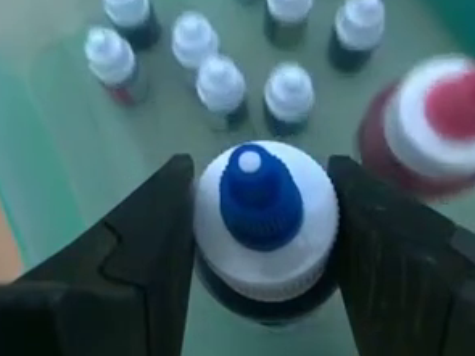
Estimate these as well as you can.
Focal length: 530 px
With image x growing to the right, if the target is the bottle seen at (438, 126) and the gripper is at the blue cap seen at (260, 194), is the error (target x minus gripper x) negative or positive? positive
For the bottle seen at (438, 126) to have a larger x coordinate than the blue cap seen at (260, 194), which way must the x-axis increase across the image: right or left? right
